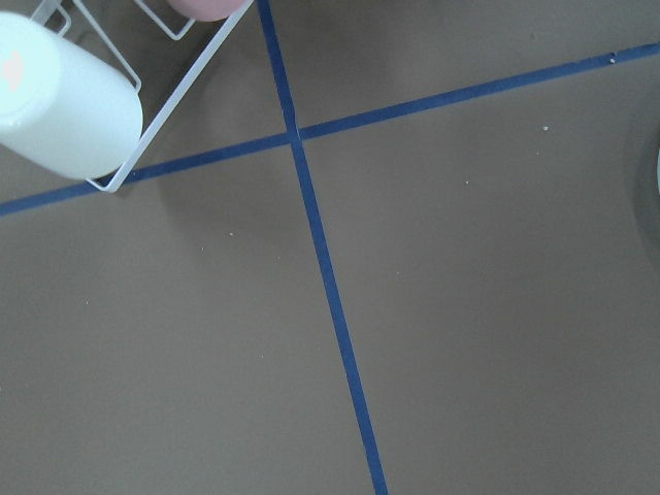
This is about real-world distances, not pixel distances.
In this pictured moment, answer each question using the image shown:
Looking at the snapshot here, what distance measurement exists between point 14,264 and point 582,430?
47.4cm

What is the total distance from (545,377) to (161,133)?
36.5cm

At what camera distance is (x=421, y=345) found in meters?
0.383

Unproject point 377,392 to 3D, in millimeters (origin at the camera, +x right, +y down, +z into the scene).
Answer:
(38, 113, 382)

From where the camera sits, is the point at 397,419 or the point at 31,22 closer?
the point at 31,22

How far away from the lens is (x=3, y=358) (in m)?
0.384

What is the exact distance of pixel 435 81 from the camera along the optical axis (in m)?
0.388

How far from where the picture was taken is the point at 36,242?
387 mm

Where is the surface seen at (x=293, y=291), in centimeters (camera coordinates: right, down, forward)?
(-3.0, 3.3, 38.5)

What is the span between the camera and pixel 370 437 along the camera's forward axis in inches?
14.98

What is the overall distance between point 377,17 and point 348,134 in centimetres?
9.9

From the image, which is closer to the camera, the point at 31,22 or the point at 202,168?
the point at 31,22

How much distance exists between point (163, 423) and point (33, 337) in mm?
125

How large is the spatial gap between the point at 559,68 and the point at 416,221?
0.170 metres

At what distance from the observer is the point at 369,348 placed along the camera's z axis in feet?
1.256

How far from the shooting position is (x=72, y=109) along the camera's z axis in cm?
24.3

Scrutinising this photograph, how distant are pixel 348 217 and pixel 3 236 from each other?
279mm

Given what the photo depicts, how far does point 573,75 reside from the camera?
0.388 metres

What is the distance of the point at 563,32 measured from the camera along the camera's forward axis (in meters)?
0.388

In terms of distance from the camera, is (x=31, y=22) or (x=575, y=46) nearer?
(x=31, y=22)

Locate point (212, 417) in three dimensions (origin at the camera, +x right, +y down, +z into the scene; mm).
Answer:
(-94, 133, 382)
